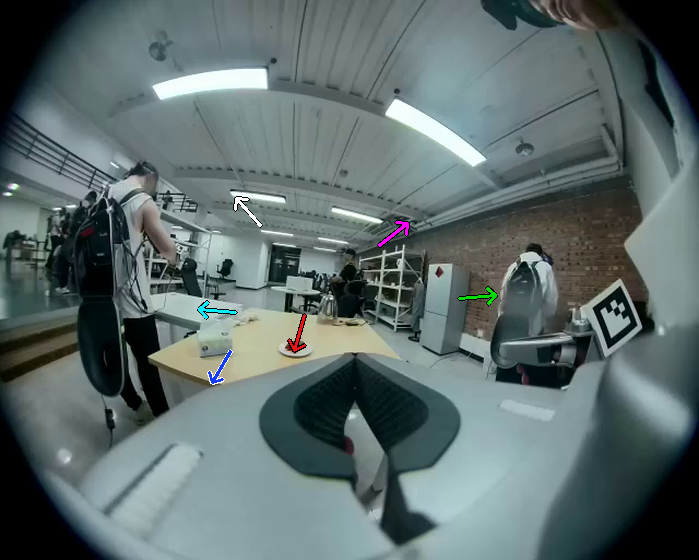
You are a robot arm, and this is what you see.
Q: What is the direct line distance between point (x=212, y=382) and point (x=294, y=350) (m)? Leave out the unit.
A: 0.34
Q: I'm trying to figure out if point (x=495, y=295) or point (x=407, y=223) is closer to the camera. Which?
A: point (x=495, y=295)
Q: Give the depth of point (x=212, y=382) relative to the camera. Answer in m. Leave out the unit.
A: 0.35
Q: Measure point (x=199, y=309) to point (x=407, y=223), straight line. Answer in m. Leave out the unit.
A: 4.21
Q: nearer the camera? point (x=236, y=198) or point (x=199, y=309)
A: point (x=199, y=309)
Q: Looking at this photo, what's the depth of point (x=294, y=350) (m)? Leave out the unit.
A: 0.64
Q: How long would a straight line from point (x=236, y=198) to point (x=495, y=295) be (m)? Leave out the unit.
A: 6.02
